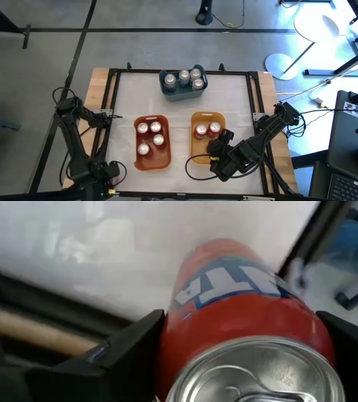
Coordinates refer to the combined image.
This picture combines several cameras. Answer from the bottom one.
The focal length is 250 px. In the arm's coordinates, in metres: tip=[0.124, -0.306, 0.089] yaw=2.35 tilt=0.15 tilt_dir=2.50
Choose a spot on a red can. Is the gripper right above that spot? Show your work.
Red can: at (245, 331)
Spot straight below the gripper: (232, 322)
Error right in the picture ≈ -0.006 m (as if seen from straight overhead; perspective puts the point's pixel right of the landing spot)
Error up in the picture ≈ 0.018 m (as if seen from straight overhead; perspective puts the point's pixel below the landing spot)
Picture right, in the arm's axes = (cos(yaw), sin(yaw)) = (cos(2.35), sin(2.35)) = (-0.703, 0.711)
Picture up, in the arm's axes = (-sin(yaw), cos(yaw)) = (-0.711, -0.703)
Move = error right * picture right + error up * picture up = -0.006 * (-0.703, 0.711) + 0.018 * (-0.711, -0.703) = (-0.009, -0.017) m
New position = tip + move = (0.124, -0.306) + (-0.009, -0.017) = (0.115, -0.323) m
Length of the move = sqrt((-0.009)^2 + (-0.017)^2) = 0.019 m
Lined up (within 0.02 m)? 0.019 < 0.02, so yes
